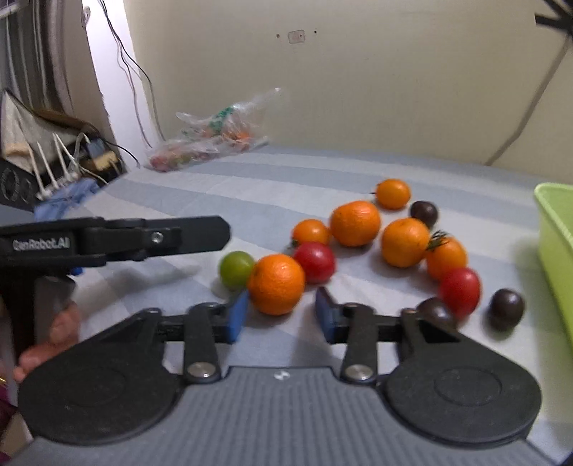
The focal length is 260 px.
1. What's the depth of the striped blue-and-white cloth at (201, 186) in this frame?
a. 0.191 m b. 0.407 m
b
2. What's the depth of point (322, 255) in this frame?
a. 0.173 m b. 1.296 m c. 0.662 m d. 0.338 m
a
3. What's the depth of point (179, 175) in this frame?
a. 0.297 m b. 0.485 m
b
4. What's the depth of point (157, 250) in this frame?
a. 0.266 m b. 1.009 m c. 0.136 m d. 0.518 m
c
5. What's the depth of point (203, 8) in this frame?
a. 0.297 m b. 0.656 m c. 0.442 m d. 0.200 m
c
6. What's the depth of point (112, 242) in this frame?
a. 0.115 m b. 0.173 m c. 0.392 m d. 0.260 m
a
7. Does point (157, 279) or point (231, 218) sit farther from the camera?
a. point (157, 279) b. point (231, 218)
b
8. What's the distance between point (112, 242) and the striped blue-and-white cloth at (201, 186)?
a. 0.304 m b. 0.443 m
a
